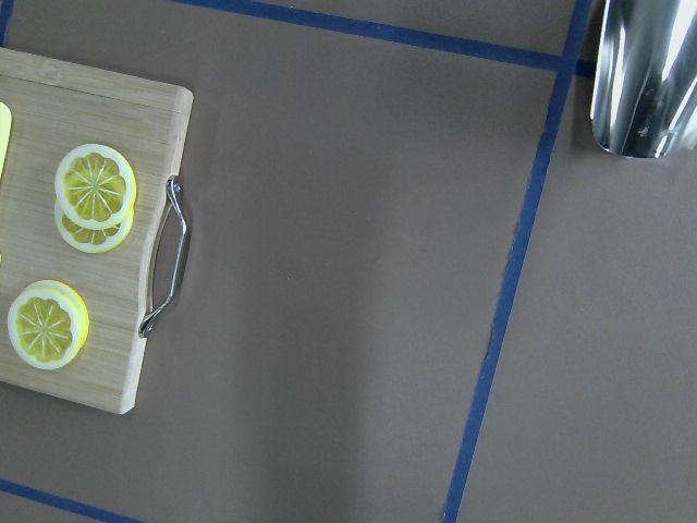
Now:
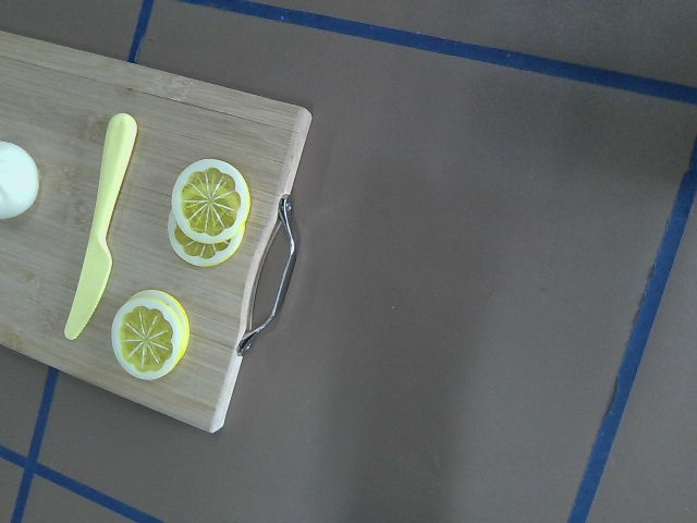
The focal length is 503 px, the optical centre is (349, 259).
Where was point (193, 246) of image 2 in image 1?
[82, 233]
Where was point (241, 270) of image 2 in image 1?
[134, 254]
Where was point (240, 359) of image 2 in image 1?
[143, 340]
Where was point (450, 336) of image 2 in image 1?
[343, 301]
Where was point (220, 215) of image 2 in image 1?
[106, 200]
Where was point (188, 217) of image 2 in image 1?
[74, 204]
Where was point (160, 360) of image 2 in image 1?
[61, 349]
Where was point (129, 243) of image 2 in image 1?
[16, 235]
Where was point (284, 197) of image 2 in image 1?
[171, 178]
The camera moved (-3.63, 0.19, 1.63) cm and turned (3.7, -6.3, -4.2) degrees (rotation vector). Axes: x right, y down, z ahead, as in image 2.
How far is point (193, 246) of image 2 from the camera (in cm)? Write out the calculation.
In image 1: (82, 233)
Lens distortion: small
Without the rotation = (82, 233) rotated by (-3.7, 6.3, 4.2) degrees = (151, 249)
Parallax in x = 151 - 193 = -42 px
Pixels from centre = 151 - 349 = -198 px
Depth = (focal length × move right - pixels from centre × move ahead) / parallax = (503 × (-3.63) - (-198) × 1.63) / (-42) = (-1825.89 - (-322.74)) / (-42) = -1503.15 / (-42) = 35.8 cm
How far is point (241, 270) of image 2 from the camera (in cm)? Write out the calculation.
In image 1: (134, 254)
Lens distortion: small
Without the rotation = (134, 254) rotated by (-3.7, 6.3, 4.2) degrees = (196, 273)
Parallax in x = 196 - 241 = -45 px
Pixels from centre = 196 - 349 = -153 px
Depth = (focal length × move right - pixels from centre × move ahead) / parallax = (503 × (-3.63) - (-153) × 1.63) / (-45) = (-1825.89 - (-249.39)) / (-45) = -1576.5 / (-45) = 35.0 cm
